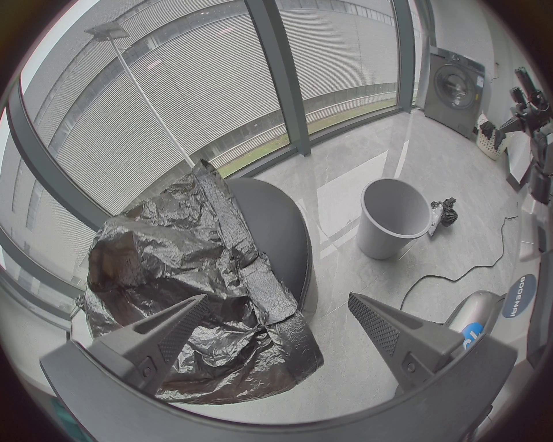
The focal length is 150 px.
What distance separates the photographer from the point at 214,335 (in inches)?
4.44

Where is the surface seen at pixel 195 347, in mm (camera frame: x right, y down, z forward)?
(-87, 134, 117)

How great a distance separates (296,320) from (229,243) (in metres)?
0.11

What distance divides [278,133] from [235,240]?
103.4 centimetres

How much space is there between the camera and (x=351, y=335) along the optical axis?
1.309 feet

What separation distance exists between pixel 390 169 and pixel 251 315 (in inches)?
40.01

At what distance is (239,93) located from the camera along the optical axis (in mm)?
674

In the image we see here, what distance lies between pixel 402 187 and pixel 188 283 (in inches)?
23.76

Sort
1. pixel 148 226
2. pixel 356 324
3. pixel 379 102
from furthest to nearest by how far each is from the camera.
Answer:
pixel 379 102, pixel 356 324, pixel 148 226

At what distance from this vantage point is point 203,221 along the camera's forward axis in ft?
0.65

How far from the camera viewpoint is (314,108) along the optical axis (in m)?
0.92

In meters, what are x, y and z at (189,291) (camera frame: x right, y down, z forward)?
(-0.083, 0.066, 0.121)

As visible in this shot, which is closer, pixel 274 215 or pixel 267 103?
pixel 274 215

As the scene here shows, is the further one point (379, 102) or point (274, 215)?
point (379, 102)

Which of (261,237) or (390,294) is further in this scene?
(390,294)

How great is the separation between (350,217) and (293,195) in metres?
0.33

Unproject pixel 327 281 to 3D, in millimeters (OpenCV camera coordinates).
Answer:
(193, 231, 533)

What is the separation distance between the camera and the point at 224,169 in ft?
3.25

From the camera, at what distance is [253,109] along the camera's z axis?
2.567 ft

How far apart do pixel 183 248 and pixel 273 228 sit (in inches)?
4.05

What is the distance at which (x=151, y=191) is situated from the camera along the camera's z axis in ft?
2.68

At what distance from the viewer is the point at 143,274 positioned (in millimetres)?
119

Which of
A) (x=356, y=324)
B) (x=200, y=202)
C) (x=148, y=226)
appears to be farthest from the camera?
(x=356, y=324)
